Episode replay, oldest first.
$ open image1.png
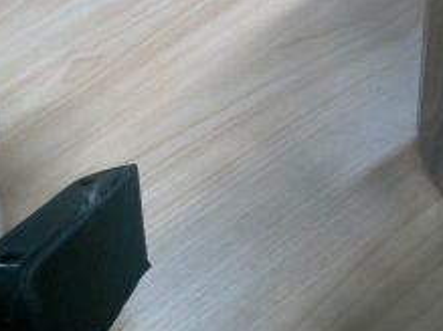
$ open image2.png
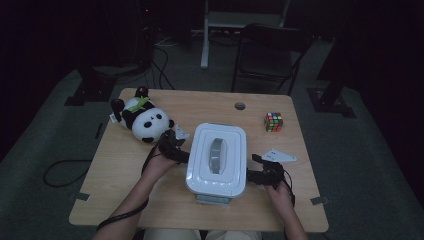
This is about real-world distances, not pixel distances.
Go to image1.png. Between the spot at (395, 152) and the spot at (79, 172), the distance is 13.0 cm.
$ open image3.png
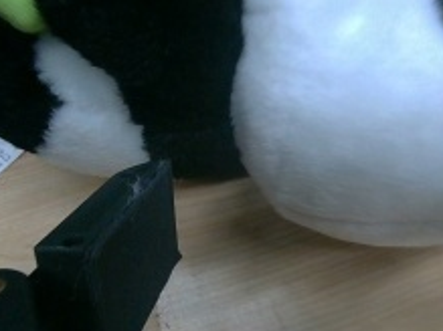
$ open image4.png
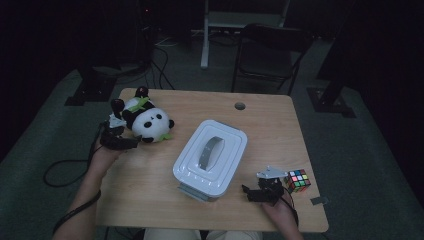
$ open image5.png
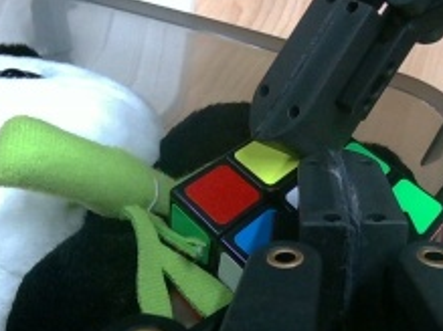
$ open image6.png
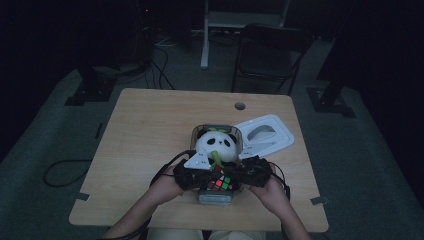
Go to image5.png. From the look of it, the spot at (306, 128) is 10.3 cm from the camera.
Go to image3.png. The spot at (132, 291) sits 8.3 cm from the camera.
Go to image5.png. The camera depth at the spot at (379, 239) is 7.6 cm.
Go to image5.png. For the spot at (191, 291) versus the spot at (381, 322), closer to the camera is the spot at (381, 322).
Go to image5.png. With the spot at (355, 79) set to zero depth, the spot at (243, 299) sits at -3.9 cm.
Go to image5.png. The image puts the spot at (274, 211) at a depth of 11.5 cm.
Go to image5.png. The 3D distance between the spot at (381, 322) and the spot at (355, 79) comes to 5.5 cm.
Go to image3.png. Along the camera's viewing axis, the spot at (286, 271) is 16.6 cm out.
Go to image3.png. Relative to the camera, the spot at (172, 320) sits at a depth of 16.5 cm.
